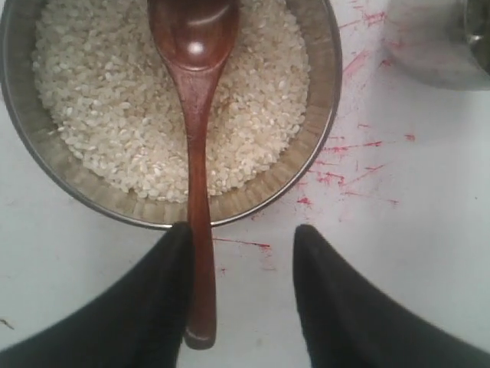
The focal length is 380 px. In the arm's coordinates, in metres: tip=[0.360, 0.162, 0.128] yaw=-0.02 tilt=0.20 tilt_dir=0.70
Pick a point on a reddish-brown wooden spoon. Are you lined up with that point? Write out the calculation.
Reddish-brown wooden spoon: pixel (197, 152)
Where the gripper would land: (219, 194)
Error right in the picture ≈ -0.011 m
Error up in the picture ≈ 0.025 m
Picture right, in the arm's axes = (cos(yaw), sin(yaw)) = (cos(-0.02), sin(-0.02)) = (1.000, -0.020)
Picture up, in the arm's axes = (-sin(yaw), cos(yaw)) = (0.020, 1.000)
Move = error right × picture right + error up × picture up = -0.011 × (1.000, -0.020) + 0.025 × (0.020, 1.000) = (-0.010, 0.025) m
Goal = tip + move = (0.360, 0.162) + (-0.010, 0.025) = (0.350, 0.187) m
Length of the move = √((-0.010)² + 0.025²) = 0.027 m
Lined up (within 0.02 m)? 0.027 ≥ 0.02, so no
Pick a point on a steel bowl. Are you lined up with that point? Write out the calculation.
Steel bowl: pixel (304, 146)
Where the gripper would land: (219, 194)
Error right in the picture ≈ 0.039 m
Error up in the picture ≈ 0.028 m
Picture right, in the arm's axes = (cos(yaw), sin(yaw)) = (cos(-0.02), sin(-0.02)) = (1.000, -0.020)
Picture up, in the arm's axes = (-sin(yaw), cos(yaw)) = (0.020, 1.000)
Move = error right × picture right + error up × picture up = 0.039 × (1.000, -0.020) + 0.028 × (0.020, 1.000) = (0.040, 0.027) m
Goal = tip + move = (0.360, 0.162) + (0.040, 0.027) = (0.400, 0.189) m
Length of the move = √(0.040² + 0.027²) = 0.048 m
Lined up (within 0.02 m)? 0.048 ≥ 0.02, so no
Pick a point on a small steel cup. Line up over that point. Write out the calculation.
Small steel cup: pixel (436, 47)
Where the gripper would land: (219, 194)
Error right in the picture ≈ 0.104 m
Error up in the picture ≈ 0.075 m
Picture right, in the arm's axes = (cos(yaw), sin(yaw)) = (cos(-0.02), sin(-0.02)) = (1.000, -0.020)
Picture up, in the arm's axes = (-sin(yaw), cos(yaw)) = (0.020, 1.000)
Move = error right × picture right + error up × picture up = 0.104 × (1.000, -0.020) + 0.075 × (0.020, 1.000) = (0.105, 0.073) m
Goal = tip + move = (0.360, 0.162) + (0.105, 0.073) = (0.465, 0.235) m
Length of the move = √(0.105² + 0.073²) = 0.128 m
Lined up before moving (within 0.02 m)? 0.128 ≥ 0.02, so no
